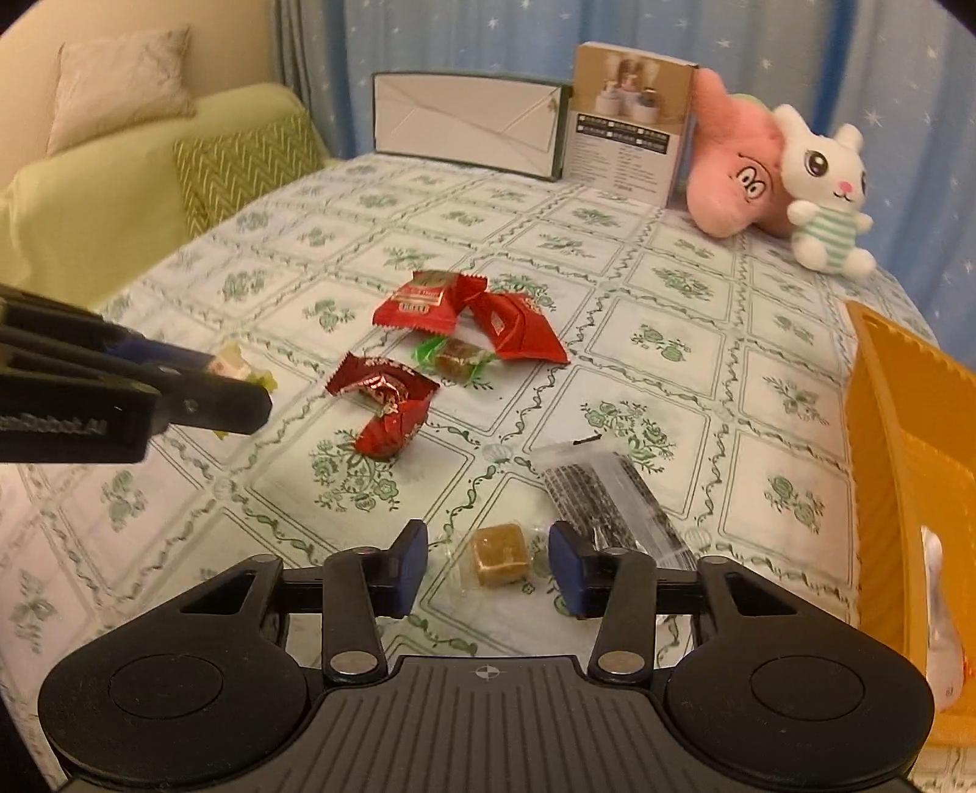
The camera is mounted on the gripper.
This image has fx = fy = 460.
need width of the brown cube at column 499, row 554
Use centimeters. 2.2
